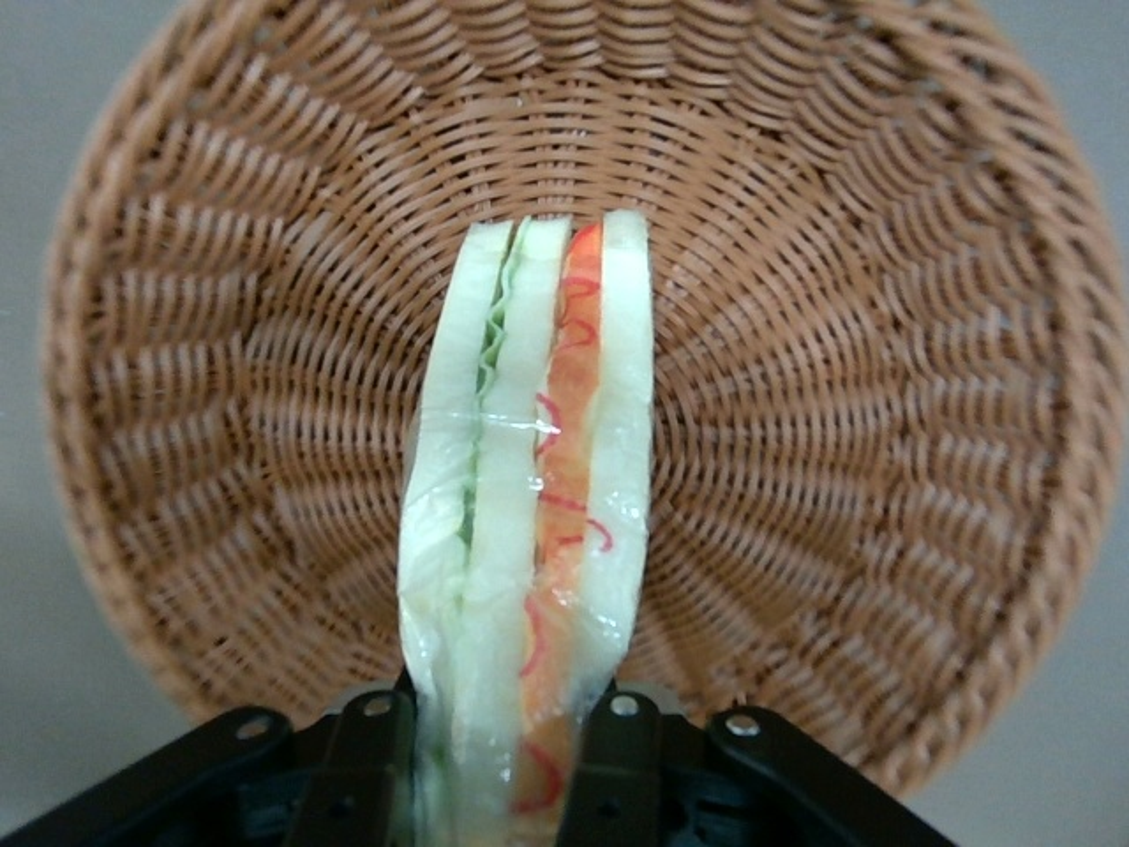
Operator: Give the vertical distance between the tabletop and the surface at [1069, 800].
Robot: 0.0 cm
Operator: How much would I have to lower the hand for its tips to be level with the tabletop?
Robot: 8.9 cm
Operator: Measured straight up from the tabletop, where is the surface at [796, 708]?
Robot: 3.2 cm
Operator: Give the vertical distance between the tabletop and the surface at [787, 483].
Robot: 1.7 cm
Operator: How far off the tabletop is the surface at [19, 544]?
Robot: 0.0 cm
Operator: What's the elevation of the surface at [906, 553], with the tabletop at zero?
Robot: 2.5 cm
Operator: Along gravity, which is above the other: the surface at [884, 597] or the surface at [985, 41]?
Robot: the surface at [985, 41]
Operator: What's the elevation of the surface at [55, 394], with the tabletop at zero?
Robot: 5.3 cm
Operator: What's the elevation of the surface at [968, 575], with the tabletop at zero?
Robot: 4.4 cm
